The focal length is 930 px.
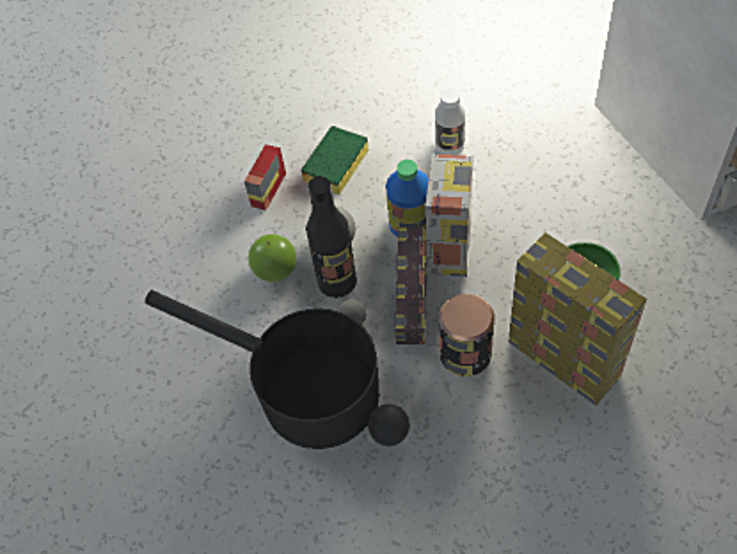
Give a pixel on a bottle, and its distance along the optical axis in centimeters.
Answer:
[407, 197], 136.5 centimeters

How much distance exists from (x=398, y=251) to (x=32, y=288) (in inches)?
22.47

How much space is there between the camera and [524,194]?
58.27 inches

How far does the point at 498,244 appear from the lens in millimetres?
1431

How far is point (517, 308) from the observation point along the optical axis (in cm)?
124.4

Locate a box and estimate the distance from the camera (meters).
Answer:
(572, 316), 1.155 meters

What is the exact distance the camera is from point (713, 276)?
53.97 inches

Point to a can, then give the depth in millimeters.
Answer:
[466, 334], 1221 millimeters

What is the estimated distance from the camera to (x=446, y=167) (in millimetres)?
1304

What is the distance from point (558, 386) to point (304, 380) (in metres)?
0.357

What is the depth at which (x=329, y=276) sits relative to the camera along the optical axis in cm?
135.0

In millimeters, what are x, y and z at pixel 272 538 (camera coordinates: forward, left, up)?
(1202, 124, -339)

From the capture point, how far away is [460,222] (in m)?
1.291

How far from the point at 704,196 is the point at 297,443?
2.316 ft

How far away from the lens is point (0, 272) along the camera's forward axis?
1471 mm

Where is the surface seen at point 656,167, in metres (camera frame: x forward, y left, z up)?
(1.479, -0.460, 0.174)
